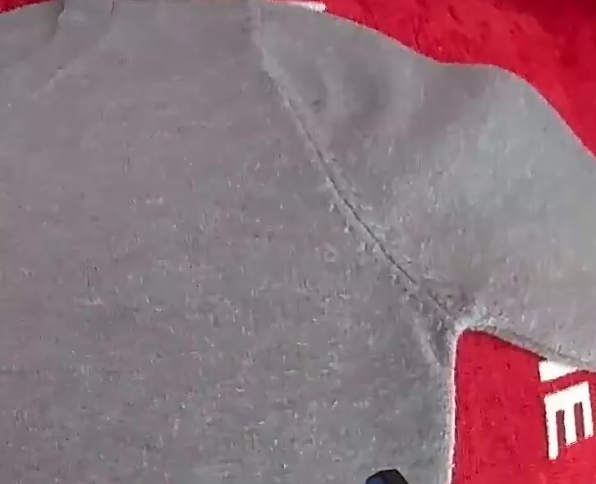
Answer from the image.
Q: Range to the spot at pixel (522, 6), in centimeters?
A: 35.1
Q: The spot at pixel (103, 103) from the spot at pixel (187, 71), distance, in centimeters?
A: 4.7
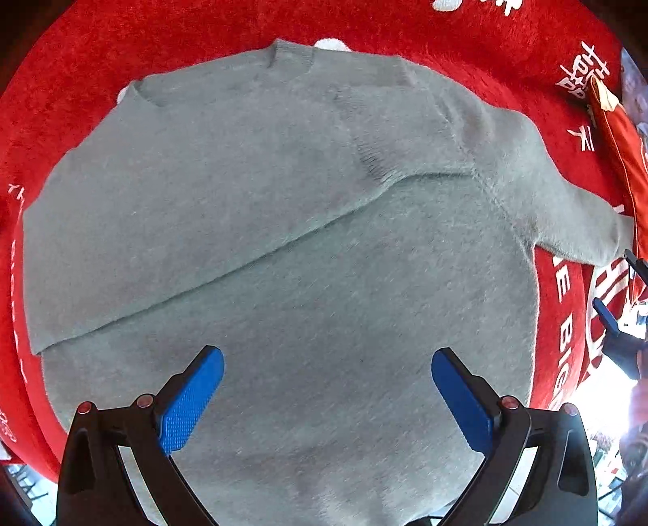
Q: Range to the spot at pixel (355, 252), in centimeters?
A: 14.4
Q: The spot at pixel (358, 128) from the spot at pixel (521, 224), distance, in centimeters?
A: 15.0
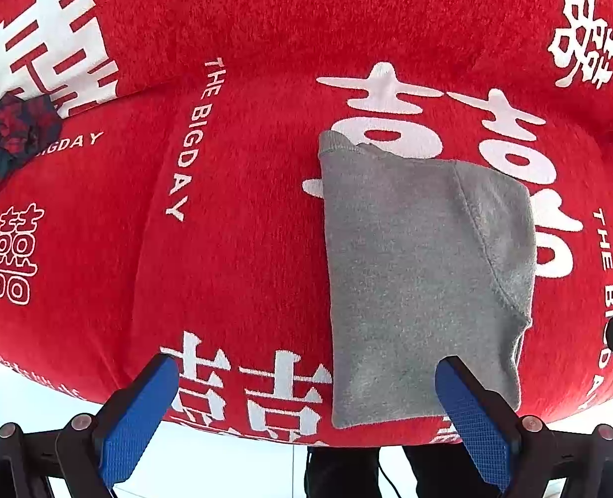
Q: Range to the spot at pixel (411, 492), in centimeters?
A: 72.8
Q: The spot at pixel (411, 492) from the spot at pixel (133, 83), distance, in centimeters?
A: 128.8
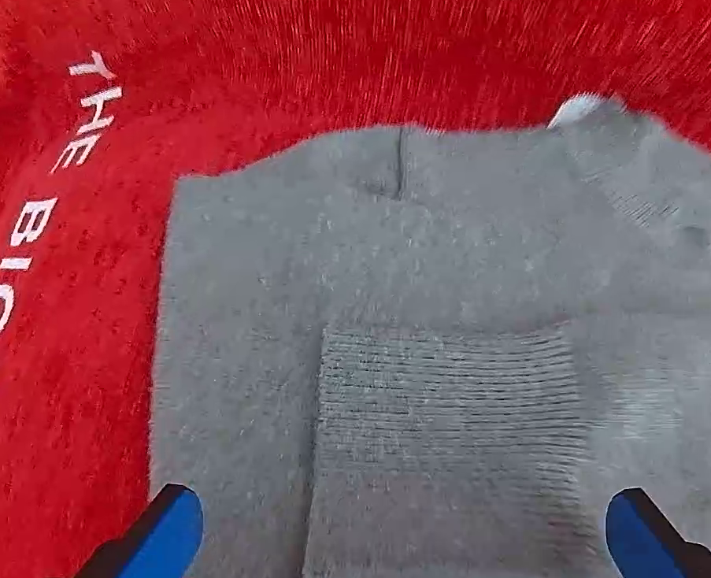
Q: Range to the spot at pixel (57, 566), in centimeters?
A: 13.3
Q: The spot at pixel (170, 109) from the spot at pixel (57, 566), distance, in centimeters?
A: 21.6
